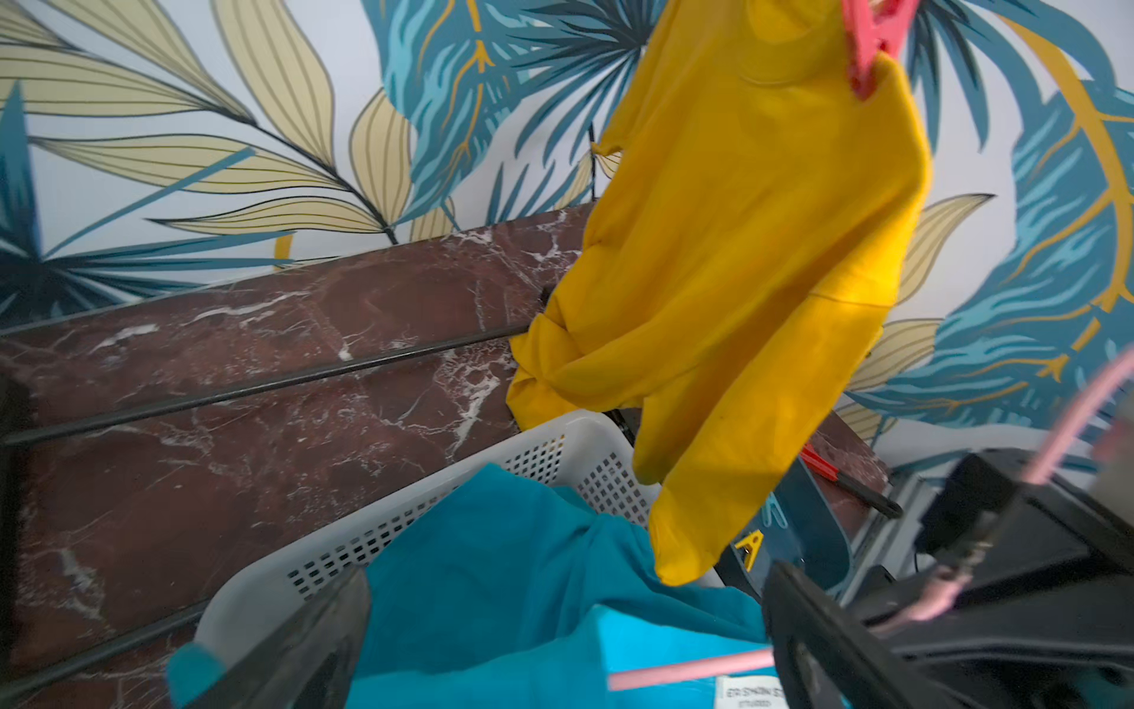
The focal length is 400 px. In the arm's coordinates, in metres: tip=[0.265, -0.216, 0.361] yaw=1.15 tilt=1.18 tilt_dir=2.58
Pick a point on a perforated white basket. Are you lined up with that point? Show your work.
Perforated white basket: pixel (429, 509)
Spot straight below the gripper: (445, 669)
Error right in the image ~ -0.038 m
Error up in the image ~ 0.090 m
Image right, in the arm's axes = (cos(yaw), sin(yaw)) = (cos(1.15), sin(1.15)) = (0.408, 0.913)
Image up, in the arm's axes = (-sin(yaw), cos(yaw)) = (-0.913, 0.408)
Move = error right * image right + error up * image up = -0.038 * (0.408, 0.913) + 0.090 * (-0.913, 0.408) = (-0.098, 0.002) m
Goal = tip + move = (0.265, -0.216) + (-0.098, 0.002) = (0.167, -0.214) m
Length of the move = sqrt((-0.098)**2 + 0.002**2) = 0.098 m
Lined up (within 0.02 m)? 0.098 >= 0.02, so no
